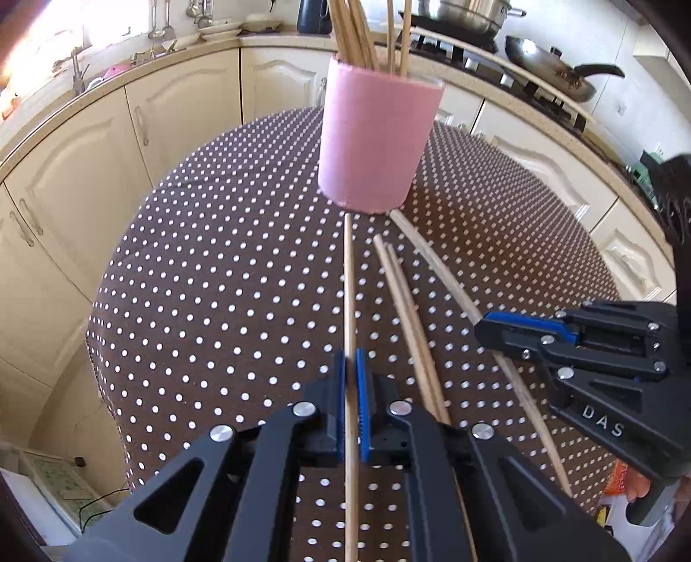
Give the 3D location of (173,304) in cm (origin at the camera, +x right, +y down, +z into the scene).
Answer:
(-10.8, 1.0, 14.0)

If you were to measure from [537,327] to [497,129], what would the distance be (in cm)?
58.3

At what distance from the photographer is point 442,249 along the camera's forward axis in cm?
19.6

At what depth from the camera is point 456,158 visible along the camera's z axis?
29.5 cm

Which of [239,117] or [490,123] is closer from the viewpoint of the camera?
[490,123]

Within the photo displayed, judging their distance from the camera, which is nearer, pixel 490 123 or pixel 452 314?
pixel 452 314

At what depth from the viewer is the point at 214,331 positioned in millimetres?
136

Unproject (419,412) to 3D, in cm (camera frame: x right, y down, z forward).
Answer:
(2.3, 3.9, 7.7)

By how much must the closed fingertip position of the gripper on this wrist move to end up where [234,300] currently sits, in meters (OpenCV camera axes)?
(-0.067, -0.028, 0.018)

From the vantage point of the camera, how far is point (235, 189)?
8.02 inches

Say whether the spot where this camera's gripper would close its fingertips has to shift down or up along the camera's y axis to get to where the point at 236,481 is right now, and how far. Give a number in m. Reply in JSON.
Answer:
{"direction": "down", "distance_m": 0.019}

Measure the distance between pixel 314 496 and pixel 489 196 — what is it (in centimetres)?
31.4

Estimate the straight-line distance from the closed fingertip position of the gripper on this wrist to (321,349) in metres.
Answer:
0.018

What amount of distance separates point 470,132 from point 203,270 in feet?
2.114

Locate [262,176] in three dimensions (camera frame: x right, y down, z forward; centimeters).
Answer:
(-7.7, -10.1, 21.5)

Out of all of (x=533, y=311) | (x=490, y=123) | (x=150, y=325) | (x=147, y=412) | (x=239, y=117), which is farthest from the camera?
(x=239, y=117)

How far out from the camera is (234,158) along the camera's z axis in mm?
229

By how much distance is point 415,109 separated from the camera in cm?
13.4

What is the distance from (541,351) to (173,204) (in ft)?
0.896

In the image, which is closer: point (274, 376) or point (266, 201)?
point (274, 376)

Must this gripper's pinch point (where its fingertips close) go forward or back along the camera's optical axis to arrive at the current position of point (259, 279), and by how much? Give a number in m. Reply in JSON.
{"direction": "forward", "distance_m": 0.029}

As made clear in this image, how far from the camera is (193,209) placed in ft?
0.604

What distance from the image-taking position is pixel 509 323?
0.126 meters

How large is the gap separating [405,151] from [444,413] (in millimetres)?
167

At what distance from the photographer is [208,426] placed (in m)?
0.108

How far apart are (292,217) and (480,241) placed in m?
0.160

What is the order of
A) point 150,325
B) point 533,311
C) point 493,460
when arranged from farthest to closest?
point 533,311, point 150,325, point 493,460
